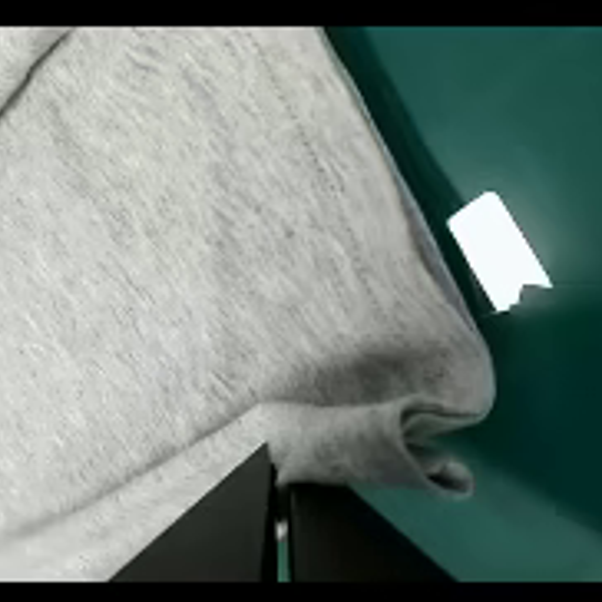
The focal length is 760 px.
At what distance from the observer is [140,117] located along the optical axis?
0.600 feet

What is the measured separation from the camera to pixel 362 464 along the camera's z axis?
0.478 feet

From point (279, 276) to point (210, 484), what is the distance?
0.186ft

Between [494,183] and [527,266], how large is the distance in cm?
1.8

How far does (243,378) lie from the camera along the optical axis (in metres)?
0.18

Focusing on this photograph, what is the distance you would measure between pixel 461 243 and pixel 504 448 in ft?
0.14

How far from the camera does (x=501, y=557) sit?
163mm

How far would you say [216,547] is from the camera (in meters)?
0.11

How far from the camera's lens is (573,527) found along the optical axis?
0.16 metres

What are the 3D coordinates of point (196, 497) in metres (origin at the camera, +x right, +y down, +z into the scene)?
(-0.027, 0.051, 0.192)

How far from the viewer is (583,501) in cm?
15.6

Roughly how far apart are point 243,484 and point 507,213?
0.07m

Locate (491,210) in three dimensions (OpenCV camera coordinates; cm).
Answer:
(3.7, -1.8, 15.2)

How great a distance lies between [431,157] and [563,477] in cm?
7.0

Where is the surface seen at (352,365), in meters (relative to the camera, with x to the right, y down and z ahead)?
(0.011, 0.014, 0.170)

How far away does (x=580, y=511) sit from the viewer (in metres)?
0.16

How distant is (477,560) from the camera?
16.6cm
